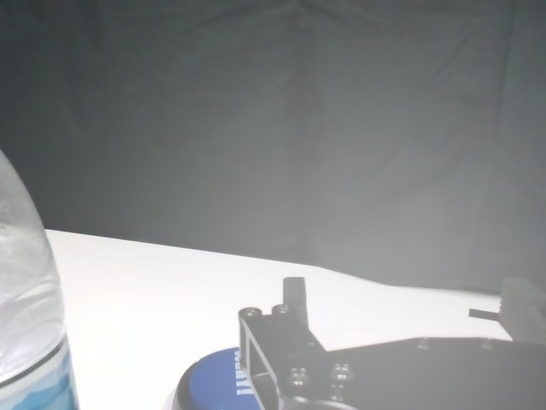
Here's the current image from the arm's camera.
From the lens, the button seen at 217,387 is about 291 millimeters away.
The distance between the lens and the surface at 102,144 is 542 millimeters.
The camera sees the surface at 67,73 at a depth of 519 millimeters.
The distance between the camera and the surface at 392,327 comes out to 423 millimeters.
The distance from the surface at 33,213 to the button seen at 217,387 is 166 millimeters.
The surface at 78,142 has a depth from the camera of 551 millimeters.
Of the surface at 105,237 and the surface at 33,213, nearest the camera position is the surface at 33,213.
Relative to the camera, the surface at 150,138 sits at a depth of 524 millimeters.
